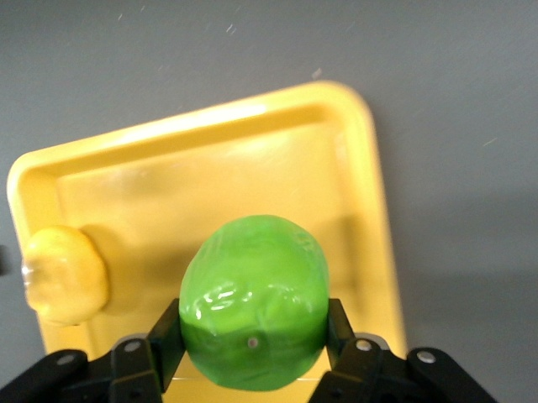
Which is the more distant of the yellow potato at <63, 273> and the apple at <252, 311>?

The yellow potato, by depth.

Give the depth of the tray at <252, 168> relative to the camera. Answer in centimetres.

It's roughly 26.9 centimetres from the lens.

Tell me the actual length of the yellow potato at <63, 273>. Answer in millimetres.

Best guess, 87 millimetres.

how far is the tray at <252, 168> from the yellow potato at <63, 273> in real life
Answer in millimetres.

Straight line: 182 millimetres.

